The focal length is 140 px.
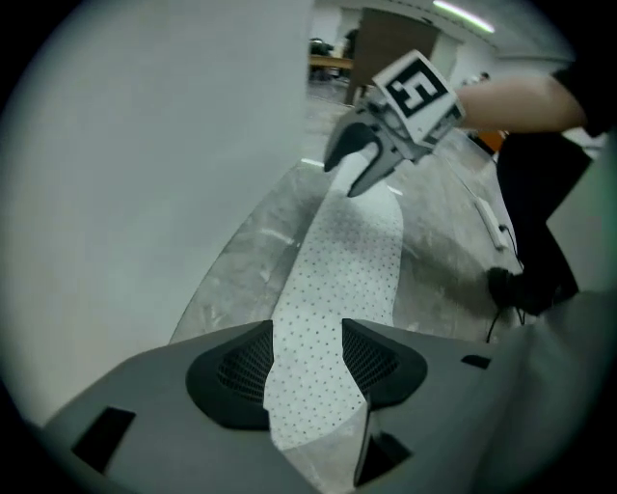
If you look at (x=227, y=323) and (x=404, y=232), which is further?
(x=404, y=232)

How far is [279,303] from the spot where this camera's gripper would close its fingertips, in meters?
0.134

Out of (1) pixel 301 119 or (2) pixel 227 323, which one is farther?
(1) pixel 301 119

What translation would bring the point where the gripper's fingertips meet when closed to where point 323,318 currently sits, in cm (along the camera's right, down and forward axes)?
(1.7, 5.8, 10.8)

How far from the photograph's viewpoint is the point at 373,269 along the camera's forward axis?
0.847ft

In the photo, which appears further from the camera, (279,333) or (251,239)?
(251,239)

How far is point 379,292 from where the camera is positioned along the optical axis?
240 mm

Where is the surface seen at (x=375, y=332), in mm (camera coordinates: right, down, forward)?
(35, 44, 66)

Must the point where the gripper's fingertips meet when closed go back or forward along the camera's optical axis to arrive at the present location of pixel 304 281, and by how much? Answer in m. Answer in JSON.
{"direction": "forward", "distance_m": 0.132}

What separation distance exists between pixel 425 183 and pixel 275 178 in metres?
0.513

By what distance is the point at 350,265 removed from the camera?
0.845 feet

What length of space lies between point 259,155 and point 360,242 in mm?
264

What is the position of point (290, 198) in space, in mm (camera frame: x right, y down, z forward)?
(-40, -120, 338)

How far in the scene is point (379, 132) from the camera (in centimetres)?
14.6

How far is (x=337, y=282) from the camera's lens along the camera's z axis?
24.3 cm

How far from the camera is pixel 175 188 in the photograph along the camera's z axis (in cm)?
13.8

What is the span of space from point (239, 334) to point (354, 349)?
2.64 inches

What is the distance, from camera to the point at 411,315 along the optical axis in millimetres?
229

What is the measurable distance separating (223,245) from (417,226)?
1.498 feet

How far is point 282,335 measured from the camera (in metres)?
0.205

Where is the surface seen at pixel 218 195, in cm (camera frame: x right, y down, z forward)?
(-14.5, -8.7, 21.0)

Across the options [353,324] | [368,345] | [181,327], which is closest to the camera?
[368,345]

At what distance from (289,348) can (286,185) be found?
355 millimetres

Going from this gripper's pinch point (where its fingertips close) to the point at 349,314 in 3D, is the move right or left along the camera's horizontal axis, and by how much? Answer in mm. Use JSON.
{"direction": "right", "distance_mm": 60}

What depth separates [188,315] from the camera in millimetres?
210

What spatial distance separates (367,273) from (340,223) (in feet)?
0.378

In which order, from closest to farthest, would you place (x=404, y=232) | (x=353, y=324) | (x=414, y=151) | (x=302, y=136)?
(x=353, y=324)
(x=414, y=151)
(x=404, y=232)
(x=302, y=136)
